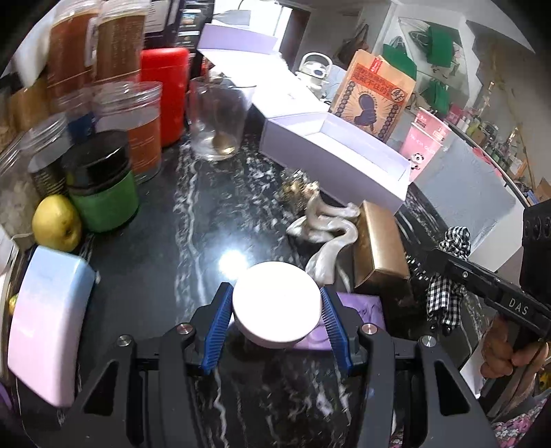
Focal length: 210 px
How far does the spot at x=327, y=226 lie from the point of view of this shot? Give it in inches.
~7.5 inches
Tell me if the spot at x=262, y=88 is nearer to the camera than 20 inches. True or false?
True
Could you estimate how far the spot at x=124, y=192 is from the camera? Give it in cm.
~15.3 centimetres
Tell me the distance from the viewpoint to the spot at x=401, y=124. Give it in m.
~1.873 metres
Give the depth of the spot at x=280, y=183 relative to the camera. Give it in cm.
~27.6 centimetres
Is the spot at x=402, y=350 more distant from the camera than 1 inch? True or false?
True
